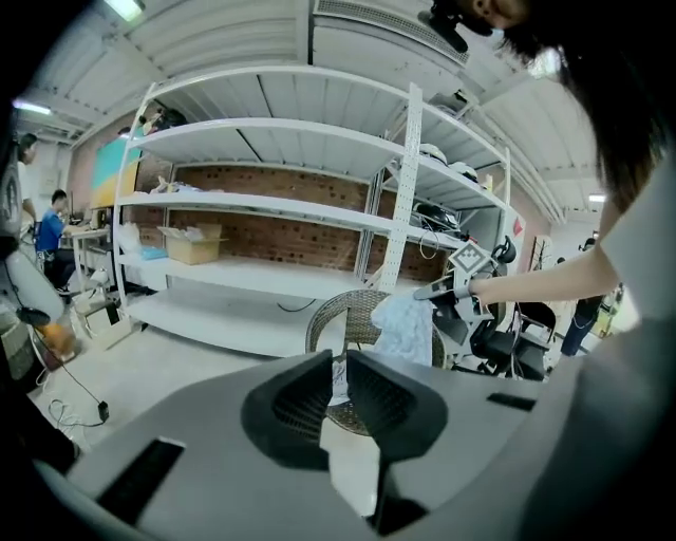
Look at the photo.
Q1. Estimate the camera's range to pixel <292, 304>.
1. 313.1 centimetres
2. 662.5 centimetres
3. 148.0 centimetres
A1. 3.

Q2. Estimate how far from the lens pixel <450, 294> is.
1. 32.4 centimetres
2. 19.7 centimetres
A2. 1.

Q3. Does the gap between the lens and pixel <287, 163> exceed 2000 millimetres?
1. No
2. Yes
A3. 1.

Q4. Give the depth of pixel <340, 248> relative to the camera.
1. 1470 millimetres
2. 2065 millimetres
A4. 1.

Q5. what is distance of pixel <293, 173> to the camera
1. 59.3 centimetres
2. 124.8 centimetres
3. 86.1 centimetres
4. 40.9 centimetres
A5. 2.

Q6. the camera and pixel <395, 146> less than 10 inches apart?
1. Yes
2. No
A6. 2.

